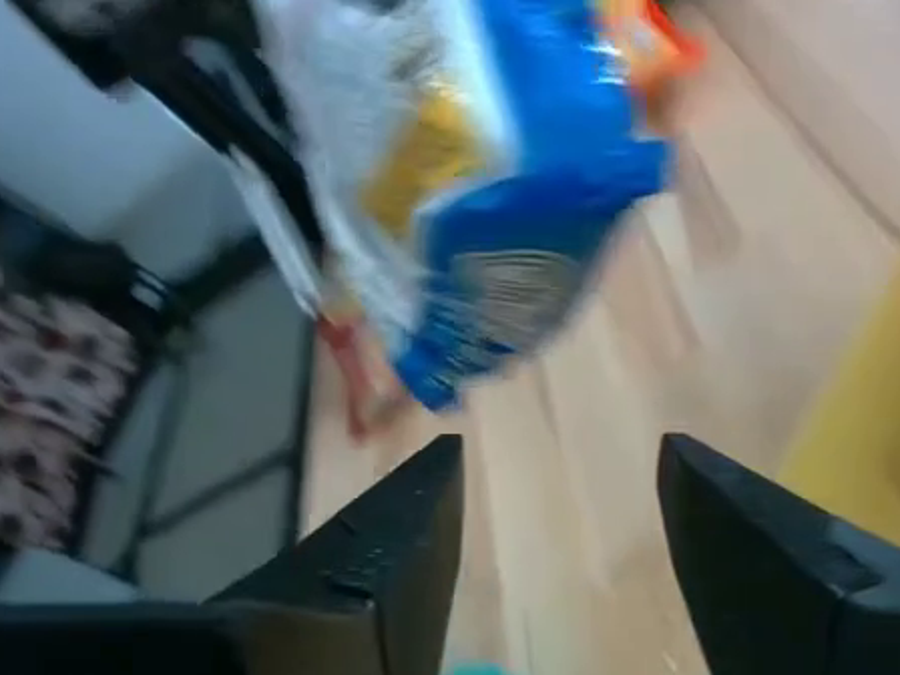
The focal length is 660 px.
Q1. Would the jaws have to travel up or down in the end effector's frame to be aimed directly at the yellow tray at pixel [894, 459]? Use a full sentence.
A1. To aim directly at the yellow tray at pixel [894, 459], the end effector must shift, in its own frame, down.

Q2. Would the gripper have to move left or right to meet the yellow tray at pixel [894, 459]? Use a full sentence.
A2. Horizontally, the yellow tray at pixel [894, 459] is offset from the gripper to the right.

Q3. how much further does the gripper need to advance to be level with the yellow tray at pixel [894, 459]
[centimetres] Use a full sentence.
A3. Counting only the direction the gripper points, the yellow tray at pixel [894, 459] is ahead of the jaw tips by 12.6cm.

